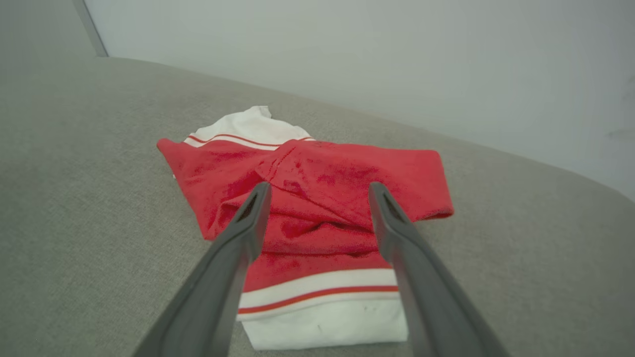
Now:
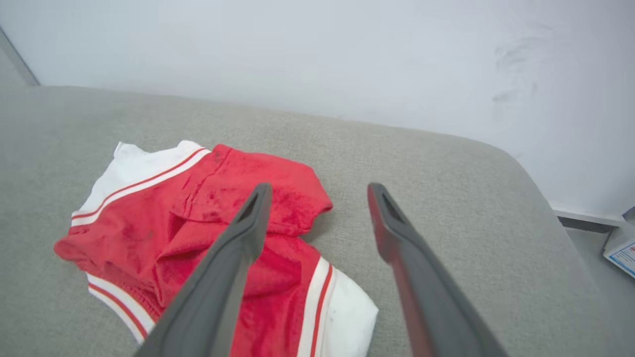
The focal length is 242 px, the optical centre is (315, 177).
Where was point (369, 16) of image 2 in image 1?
[488, 22]
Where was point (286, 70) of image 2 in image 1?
[374, 70]
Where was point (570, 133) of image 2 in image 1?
out of view
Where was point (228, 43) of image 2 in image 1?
[316, 35]
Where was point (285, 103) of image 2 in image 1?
[363, 106]
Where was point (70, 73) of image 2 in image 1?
[141, 47]
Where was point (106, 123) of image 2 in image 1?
[192, 105]
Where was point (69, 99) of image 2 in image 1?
[149, 74]
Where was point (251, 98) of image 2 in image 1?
[327, 96]
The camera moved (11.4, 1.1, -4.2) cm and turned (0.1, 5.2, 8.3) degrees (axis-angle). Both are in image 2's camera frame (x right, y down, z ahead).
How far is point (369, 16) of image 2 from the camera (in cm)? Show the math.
Same point in image 1: (488, 22)
Lens distortion: too large to triangulate
Depth by eye ≈ 46.8 cm
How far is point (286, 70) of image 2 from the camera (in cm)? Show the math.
Same point in image 1: (374, 70)
Lens distortion: small
Corrected for the turn = (374, 70) rotated by (-0.1, -5.2, -8.3) degrees = (336, 66)
Shift in x = 336 − 286 = 50 px
Pixels from centre = 336 − 315 = 21 px
Depth = (focal length × move right − pixels from centre × move ahead) ÷ shift = (242 × 11.4 − 21 × (-4.2)) ÷ 50 = (2758.8 − (-88.2)) ÷ 50 = 2847 ÷ 50 = 56.9 cm
